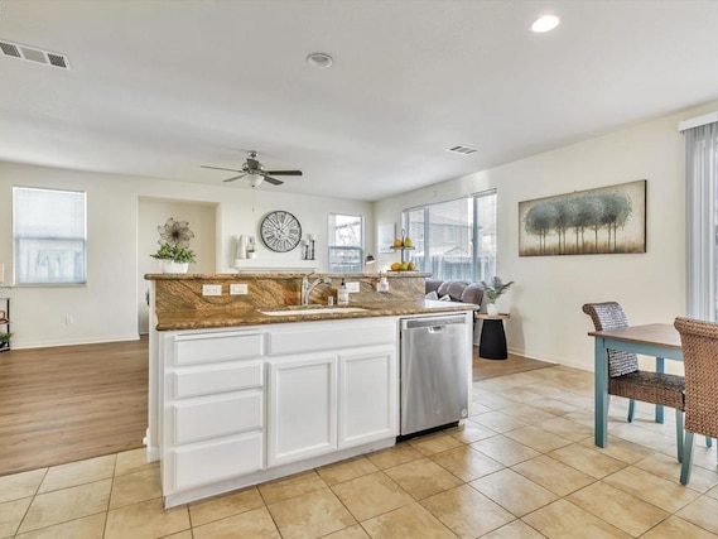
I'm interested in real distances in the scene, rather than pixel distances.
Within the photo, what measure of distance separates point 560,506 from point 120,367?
4.69 meters

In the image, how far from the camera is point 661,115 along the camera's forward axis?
3.67m

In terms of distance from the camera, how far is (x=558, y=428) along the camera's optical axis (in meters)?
2.83

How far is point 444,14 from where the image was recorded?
2207 mm

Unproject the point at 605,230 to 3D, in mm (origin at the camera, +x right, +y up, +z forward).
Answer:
(2738, 435, 4228)

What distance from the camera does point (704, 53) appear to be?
8.56ft

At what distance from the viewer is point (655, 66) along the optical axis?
2.77 meters

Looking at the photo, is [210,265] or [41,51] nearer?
[41,51]

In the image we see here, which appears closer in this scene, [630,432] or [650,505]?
[650,505]

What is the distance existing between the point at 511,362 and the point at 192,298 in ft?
12.9

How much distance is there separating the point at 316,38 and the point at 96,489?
2927 mm

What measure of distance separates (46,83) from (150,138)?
1.29 m

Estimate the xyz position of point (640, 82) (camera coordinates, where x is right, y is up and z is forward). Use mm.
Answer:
(2239, 1486, 3021)

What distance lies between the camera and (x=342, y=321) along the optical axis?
2.32 m

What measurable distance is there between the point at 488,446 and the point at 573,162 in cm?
359

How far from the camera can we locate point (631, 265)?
401cm

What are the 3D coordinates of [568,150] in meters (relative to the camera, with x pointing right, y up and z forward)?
(2.53, 1.43, 4.60)

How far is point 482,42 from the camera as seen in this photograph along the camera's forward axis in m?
2.48

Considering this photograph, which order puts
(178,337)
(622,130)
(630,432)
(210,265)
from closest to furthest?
(178,337) < (630,432) < (622,130) < (210,265)

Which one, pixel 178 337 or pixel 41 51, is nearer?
pixel 178 337

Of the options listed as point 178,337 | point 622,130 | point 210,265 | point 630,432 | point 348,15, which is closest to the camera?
point 178,337

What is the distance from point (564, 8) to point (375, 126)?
83.9 inches

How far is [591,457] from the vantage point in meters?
2.38
